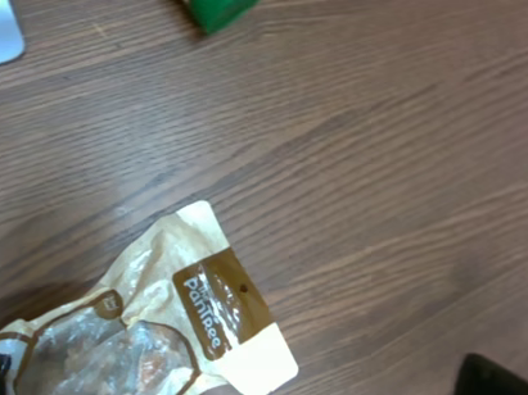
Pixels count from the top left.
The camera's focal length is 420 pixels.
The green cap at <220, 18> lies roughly 30 cm from the fingertips.
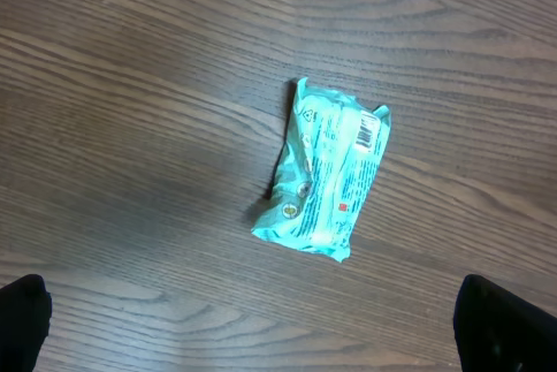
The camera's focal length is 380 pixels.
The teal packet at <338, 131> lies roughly 20 cm from the fingertips.
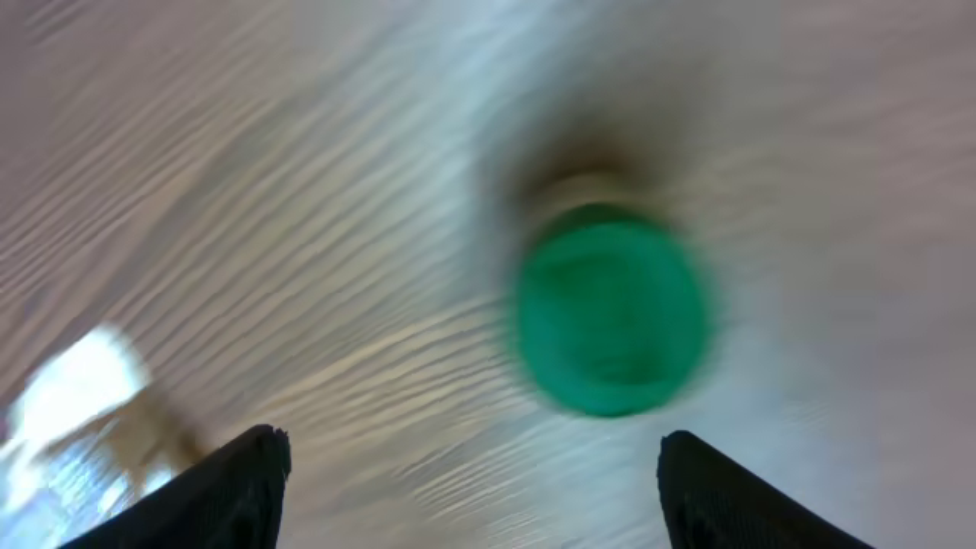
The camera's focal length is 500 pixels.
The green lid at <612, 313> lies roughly 8 cm from the fingertips.
